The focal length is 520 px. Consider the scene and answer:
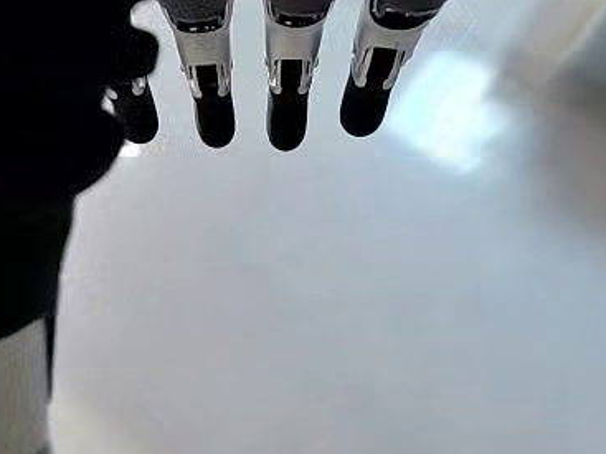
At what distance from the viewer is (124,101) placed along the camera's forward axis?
6.78 inches

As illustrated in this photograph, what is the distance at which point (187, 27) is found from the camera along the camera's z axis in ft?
0.496

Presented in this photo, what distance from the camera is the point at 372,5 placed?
162mm

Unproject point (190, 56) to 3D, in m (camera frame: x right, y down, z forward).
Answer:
(-0.036, -0.054, 0.167)

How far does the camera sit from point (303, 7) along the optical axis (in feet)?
0.488

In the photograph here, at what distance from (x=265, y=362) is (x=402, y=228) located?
0.961ft

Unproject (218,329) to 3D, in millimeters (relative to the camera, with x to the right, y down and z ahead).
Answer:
(-117, 143, 704)

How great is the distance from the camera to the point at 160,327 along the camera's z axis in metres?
0.695

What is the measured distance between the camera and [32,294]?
6.2cm

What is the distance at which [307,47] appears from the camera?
0.171m

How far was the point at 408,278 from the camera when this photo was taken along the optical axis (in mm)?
776

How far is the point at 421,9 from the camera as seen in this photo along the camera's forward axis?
141 mm

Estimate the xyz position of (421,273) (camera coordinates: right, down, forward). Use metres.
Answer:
(0.172, 0.069, 0.782)
